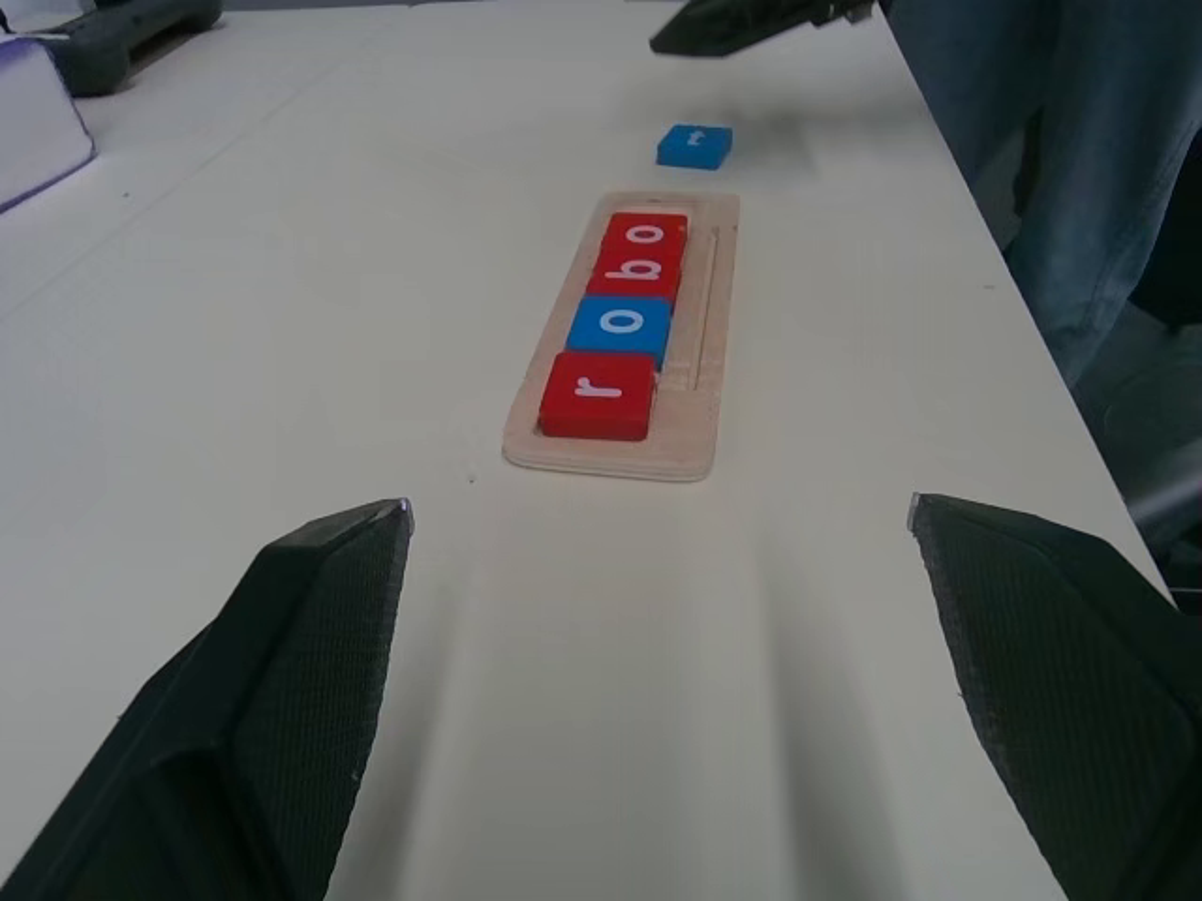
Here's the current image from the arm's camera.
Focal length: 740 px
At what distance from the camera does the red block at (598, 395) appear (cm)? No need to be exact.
The camera is 20 cm from the red block at (598, 395).
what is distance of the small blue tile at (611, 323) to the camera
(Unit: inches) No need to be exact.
The small blue tile at (611, 323) sits about 9 in away.
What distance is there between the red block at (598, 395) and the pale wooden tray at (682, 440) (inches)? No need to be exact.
Estimated: 1 in.
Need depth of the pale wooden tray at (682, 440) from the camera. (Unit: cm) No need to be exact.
The depth is 19 cm.
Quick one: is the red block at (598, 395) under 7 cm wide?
yes
